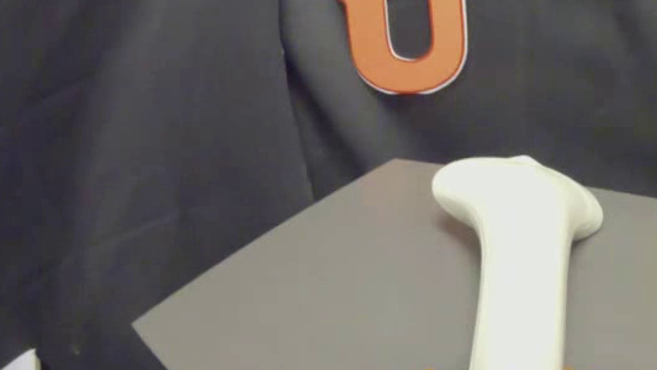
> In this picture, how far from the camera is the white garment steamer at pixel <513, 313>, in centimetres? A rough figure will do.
It's roughly 13 cm from the lens.
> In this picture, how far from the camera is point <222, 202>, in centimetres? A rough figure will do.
It's roughly 80 cm from the lens.
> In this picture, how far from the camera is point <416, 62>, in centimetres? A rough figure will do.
It's roughly 64 cm from the lens.
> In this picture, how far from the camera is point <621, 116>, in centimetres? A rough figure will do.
It's roughly 44 cm from the lens.
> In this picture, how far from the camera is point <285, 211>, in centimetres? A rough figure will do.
It's roughly 89 cm from the lens.
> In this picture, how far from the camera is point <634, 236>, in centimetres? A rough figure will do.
It's roughly 20 cm from the lens.
